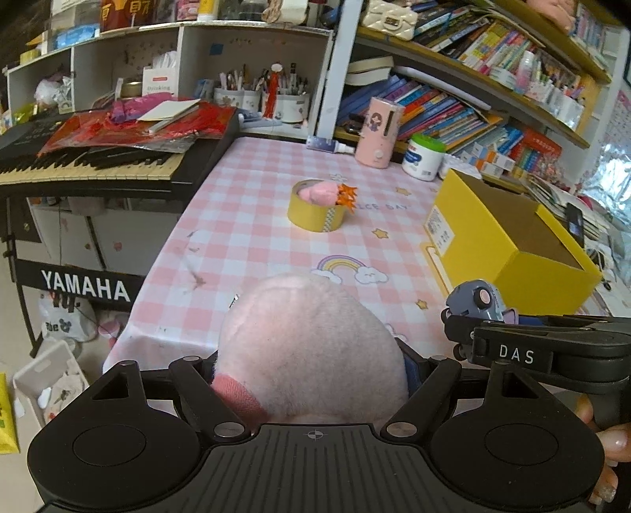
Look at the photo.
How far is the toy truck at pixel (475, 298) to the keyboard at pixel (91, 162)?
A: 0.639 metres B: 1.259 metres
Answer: A
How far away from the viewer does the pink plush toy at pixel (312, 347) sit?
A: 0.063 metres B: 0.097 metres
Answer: B
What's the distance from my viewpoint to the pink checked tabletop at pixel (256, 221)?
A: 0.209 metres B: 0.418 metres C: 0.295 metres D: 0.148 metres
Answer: B
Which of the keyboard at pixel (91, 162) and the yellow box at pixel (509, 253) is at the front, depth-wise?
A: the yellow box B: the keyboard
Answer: A
